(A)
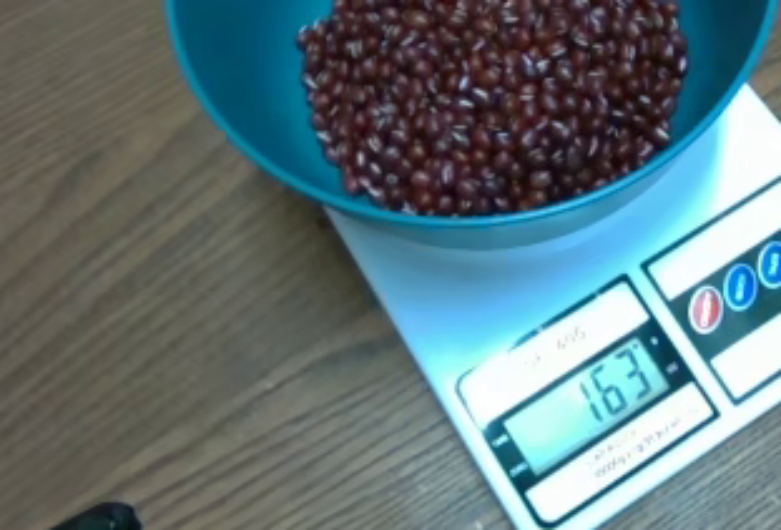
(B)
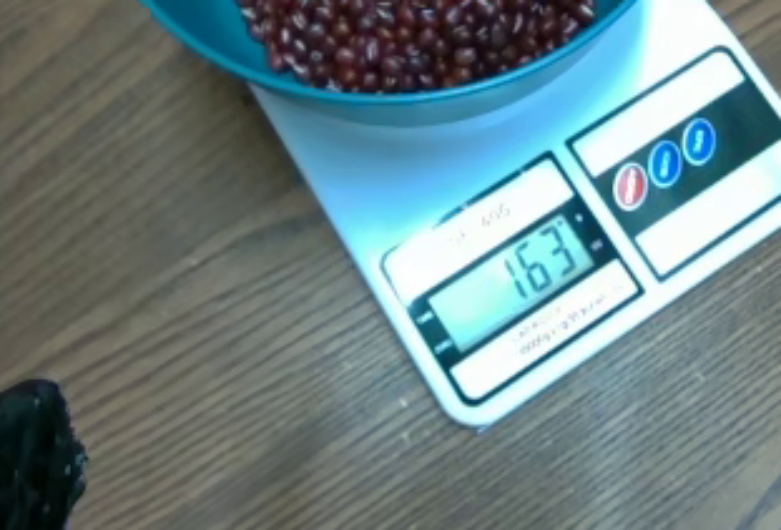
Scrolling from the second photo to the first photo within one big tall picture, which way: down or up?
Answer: up
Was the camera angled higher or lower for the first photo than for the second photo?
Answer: higher
